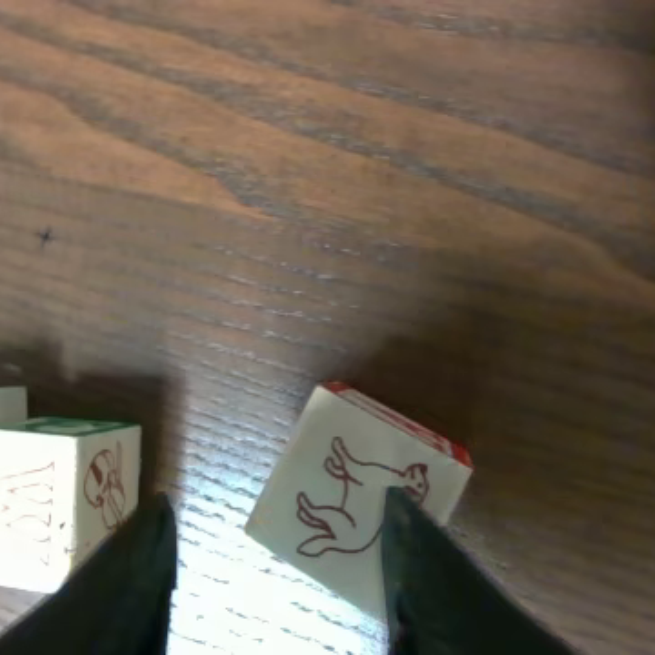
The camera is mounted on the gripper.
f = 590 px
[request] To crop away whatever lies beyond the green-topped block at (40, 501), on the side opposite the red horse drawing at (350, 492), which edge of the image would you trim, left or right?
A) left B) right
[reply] A)
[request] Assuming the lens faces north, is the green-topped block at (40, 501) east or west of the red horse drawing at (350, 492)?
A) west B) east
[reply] A)
